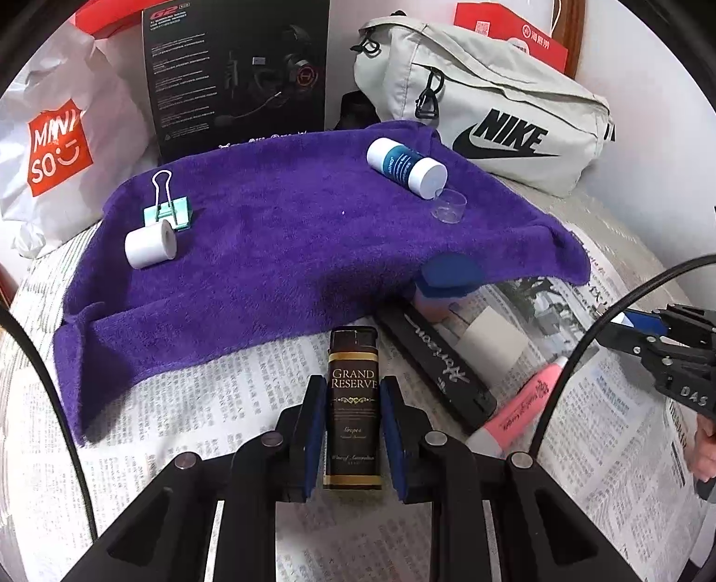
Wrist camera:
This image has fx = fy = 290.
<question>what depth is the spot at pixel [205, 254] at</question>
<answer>0.178 m</answer>
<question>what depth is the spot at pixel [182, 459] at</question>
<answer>0.060 m</answer>
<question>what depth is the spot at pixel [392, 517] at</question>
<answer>0.086 m</answer>
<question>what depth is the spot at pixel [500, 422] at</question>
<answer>0.106 m</answer>
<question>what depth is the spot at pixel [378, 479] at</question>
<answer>0.094 m</answer>
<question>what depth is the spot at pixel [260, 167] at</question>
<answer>0.256 m</answer>
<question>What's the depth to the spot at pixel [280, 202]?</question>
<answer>0.224 m</answer>
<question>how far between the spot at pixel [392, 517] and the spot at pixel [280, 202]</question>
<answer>0.227 m</answer>
